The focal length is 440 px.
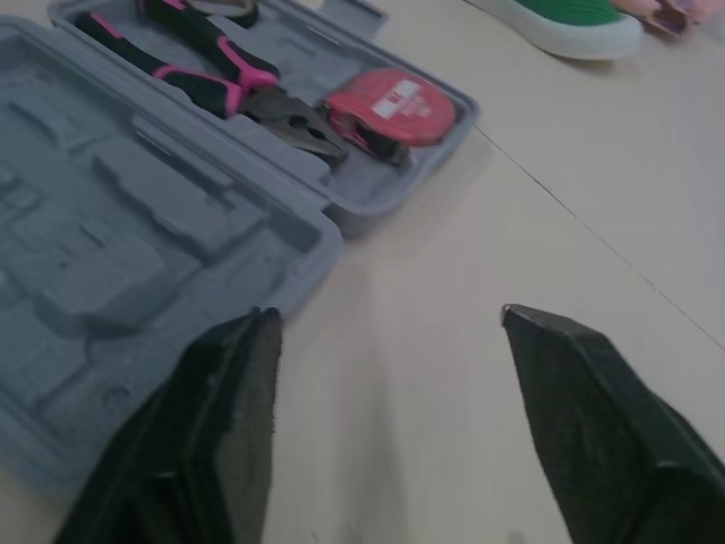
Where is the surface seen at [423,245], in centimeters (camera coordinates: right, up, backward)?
(2.7, 1.3, -19.9)

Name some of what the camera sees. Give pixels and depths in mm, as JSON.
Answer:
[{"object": "case", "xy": [146, 228], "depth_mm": 159}]

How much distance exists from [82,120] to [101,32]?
0.202 ft

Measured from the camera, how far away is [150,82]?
193mm

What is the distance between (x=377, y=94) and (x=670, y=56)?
0.380 m

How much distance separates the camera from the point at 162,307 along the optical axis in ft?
0.475

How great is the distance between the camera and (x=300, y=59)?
0.256m

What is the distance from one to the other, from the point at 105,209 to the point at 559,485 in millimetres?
164

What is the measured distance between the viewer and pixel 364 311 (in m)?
0.171

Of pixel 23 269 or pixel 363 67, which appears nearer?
pixel 23 269

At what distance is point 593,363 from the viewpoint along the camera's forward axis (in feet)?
0.220

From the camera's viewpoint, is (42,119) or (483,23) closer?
(42,119)

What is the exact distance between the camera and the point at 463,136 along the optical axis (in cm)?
24.0

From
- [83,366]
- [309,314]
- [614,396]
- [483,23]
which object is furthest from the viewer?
[483,23]

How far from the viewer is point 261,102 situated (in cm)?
20.7

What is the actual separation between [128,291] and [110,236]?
0.028 metres

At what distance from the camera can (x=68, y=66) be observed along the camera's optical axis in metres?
0.185

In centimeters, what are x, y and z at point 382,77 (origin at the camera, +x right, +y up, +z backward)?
(1.1, 10.6, -23.8)
